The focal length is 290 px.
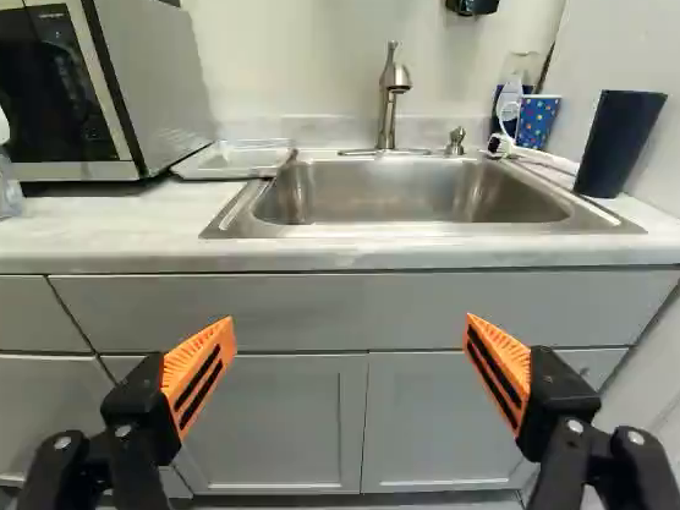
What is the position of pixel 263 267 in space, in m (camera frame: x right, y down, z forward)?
(-0.103, 0.017, 0.396)

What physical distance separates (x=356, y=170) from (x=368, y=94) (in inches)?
9.50

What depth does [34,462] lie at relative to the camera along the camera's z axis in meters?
0.094

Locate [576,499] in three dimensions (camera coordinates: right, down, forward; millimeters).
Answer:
(69, 72, 80)

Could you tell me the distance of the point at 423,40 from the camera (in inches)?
30.44

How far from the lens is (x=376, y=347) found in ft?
1.498

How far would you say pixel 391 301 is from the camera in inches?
16.48

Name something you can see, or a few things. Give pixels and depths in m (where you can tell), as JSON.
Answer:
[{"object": "shallow white tray", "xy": [234, 160]}, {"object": "faucet", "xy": [391, 100]}, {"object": "dark blue cup", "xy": [619, 142], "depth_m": 0.458}, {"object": "sink", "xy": [410, 192], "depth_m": 0.807}]

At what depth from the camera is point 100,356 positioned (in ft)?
1.524

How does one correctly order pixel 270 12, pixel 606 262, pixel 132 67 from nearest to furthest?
pixel 606 262
pixel 132 67
pixel 270 12

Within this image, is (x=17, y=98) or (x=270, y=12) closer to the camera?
(x=17, y=98)

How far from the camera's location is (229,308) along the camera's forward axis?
421 mm

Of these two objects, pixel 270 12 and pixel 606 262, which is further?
pixel 270 12

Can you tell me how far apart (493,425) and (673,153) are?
21.60 inches

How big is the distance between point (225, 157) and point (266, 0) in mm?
398

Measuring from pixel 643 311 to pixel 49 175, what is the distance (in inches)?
39.96

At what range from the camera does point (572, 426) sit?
0.333 feet

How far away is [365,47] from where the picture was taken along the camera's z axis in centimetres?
78.1
